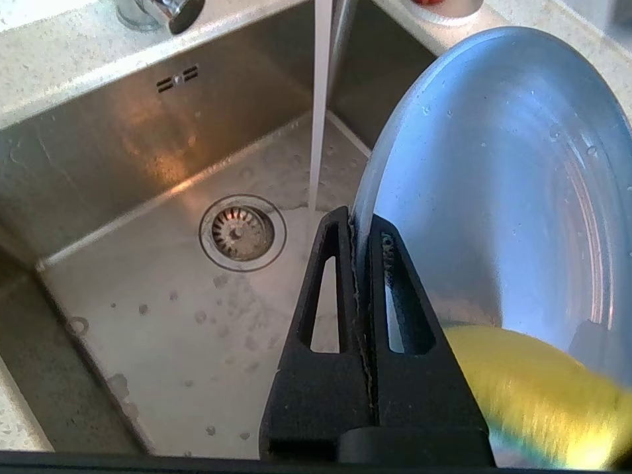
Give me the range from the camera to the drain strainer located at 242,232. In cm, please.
60.6 cm
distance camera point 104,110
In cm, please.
44.4 cm
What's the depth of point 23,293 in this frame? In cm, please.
45.8 cm
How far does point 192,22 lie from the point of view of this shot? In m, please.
0.405 m
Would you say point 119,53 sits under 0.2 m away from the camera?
No
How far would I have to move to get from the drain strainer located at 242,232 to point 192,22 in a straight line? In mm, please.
281 mm
